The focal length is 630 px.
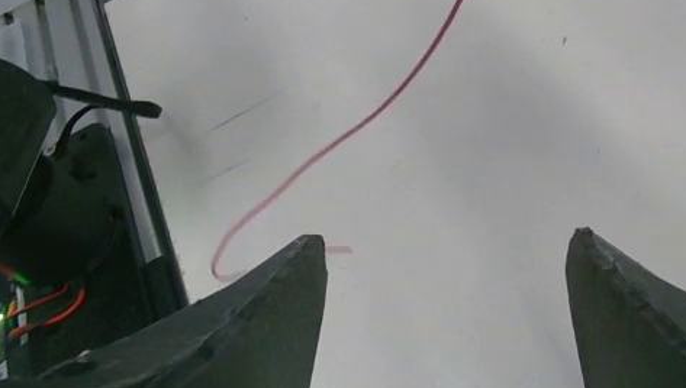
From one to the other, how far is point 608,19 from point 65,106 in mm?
390

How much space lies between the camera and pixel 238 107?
0.44 m

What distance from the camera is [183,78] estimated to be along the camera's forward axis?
0.47m

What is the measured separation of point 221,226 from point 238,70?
5.10 inches

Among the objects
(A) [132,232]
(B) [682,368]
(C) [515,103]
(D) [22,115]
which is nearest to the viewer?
(B) [682,368]

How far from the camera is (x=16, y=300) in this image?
0.40m

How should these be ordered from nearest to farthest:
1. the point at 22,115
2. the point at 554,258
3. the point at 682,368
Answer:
1. the point at 682,368
2. the point at 554,258
3. the point at 22,115

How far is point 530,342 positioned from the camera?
28.5cm

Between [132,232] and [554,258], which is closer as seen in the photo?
[554,258]

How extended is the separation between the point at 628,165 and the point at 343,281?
164 mm

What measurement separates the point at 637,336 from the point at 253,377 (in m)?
0.06

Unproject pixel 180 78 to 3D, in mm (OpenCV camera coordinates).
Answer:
(-115, -84, 476)

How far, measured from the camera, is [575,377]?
269 millimetres

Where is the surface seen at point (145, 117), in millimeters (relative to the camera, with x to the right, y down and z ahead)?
(-134, -54, 464)

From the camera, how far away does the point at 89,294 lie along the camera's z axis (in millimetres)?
386

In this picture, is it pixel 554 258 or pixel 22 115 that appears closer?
pixel 554 258

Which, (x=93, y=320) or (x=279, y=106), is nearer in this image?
(x=93, y=320)

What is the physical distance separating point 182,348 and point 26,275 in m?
0.33

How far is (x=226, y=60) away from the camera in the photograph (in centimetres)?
47.2

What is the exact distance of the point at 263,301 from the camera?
104mm

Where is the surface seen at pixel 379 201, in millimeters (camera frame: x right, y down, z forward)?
(22, 4, 357)

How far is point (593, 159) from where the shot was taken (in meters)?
0.32

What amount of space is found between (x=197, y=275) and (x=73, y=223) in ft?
0.24
